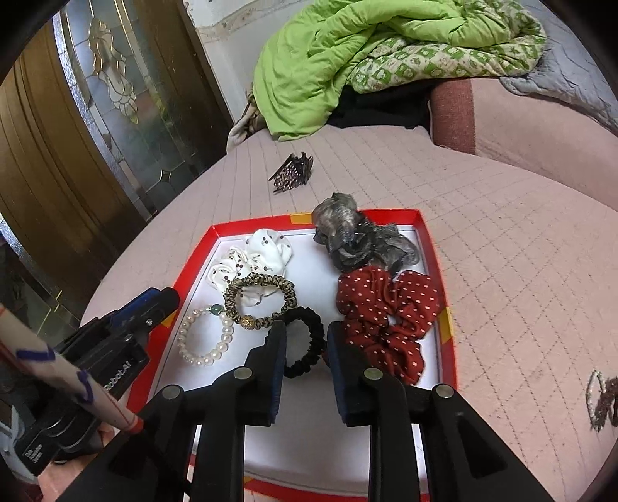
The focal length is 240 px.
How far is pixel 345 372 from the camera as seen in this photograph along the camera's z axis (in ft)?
0.268

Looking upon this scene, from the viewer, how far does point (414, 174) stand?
1.099 feet

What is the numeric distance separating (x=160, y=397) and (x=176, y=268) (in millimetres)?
290

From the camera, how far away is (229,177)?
0.479 metres

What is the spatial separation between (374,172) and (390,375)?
0.352 m

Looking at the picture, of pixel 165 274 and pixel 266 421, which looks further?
pixel 165 274

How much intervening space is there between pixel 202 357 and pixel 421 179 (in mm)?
377

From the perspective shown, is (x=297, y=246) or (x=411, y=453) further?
(x=297, y=246)

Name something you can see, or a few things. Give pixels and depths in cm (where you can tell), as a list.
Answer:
- white cherry-print scrunchie (251, 263): 21.1 cm
- leopard-print hair tie (263, 299)
- red dotted scrunchie (386, 313): 17.1 cm
- black hair tie (305, 340)
- grey scrunchie (355, 239): 18.5 cm

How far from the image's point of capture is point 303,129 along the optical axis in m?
0.494

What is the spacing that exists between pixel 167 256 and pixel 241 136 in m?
0.530

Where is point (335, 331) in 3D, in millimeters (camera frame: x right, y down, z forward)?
(14, 31, 109)

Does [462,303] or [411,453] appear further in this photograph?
[462,303]

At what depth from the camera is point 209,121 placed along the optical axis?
83.8 cm

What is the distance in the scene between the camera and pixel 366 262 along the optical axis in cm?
19.0

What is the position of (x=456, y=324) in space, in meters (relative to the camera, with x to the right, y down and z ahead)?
(0.132, 0.051, 0.173)

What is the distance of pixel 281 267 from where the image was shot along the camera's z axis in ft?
0.711

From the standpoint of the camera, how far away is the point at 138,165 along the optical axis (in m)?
0.654
